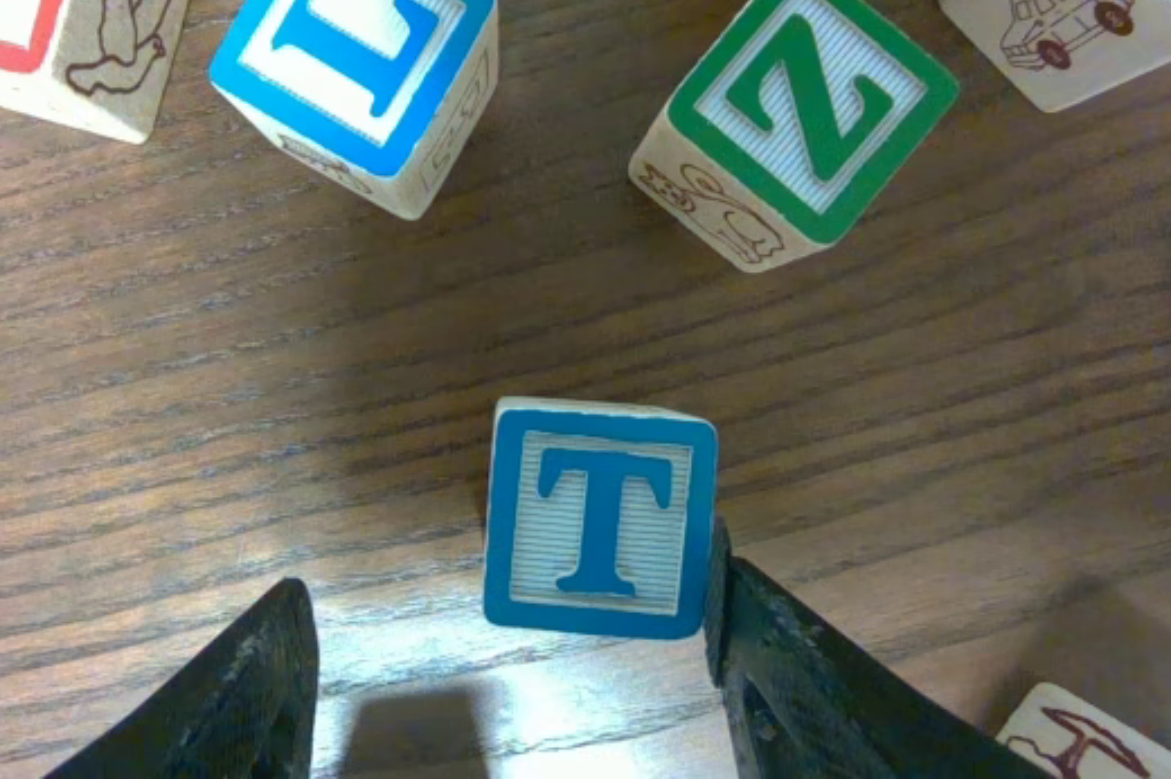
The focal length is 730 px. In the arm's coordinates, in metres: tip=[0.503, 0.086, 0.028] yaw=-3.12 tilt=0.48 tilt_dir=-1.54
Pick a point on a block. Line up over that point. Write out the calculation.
Block: at (811, 100)
Where the gripper would land: (495, 632)
Offset right in the image: about 0.042 m
Offset up in the image: about 0.072 m
Image right, in the arm's axes = (cos(yaw), sin(yaw)) = (cos(-3.12), sin(-3.12)) = (-1.000, -0.022)
Image up, in the arm's axes = (-sin(yaw), cos(yaw)) = (0.022, -1.000)
Move = offset right * image right + offset up * image up = 0.042 * (-1.000, -0.022) + 0.072 * (0.022, -1.000) = (-0.040, -0.073) m
Target = tip + move = (0.503, 0.086) + (-0.040, -0.073) = (0.463, 0.013) m
Length of the move = sqrt((-0.040)^2 + (-0.073)^2) = 0.083 m
Lined up before the move (within 0.02 m)? 0.083 >= 0.02, so no
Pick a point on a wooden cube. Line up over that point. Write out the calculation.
Wooden cube: at (1077, 28)
Where the gripper would land: (495, 632)
Offset right in the image: about 0.087 m
Offset up in the image: about 0.088 m
Image right, in the arm's axes = (cos(yaw), sin(yaw)) = (cos(-3.12), sin(-3.12)) = (-1.000, -0.022)
Image up, in the arm's axes = (-sin(yaw), cos(yaw)) = (0.022, -1.000)
Move = offset right * image right + offset up * image up = 0.087 * (-1.000, -0.022) + 0.088 * (0.022, -1.000) = (-0.085, -0.090) m
Target = tip + move = (0.503, 0.086) + (-0.085, -0.090) = (0.418, -0.004) m
Length of the move = sqrt((-0.085)^2 + (-0.090)^2) = 0.124 m
Lined up before the move (within 0.02 m)? 0.124 >= 0.02, so no
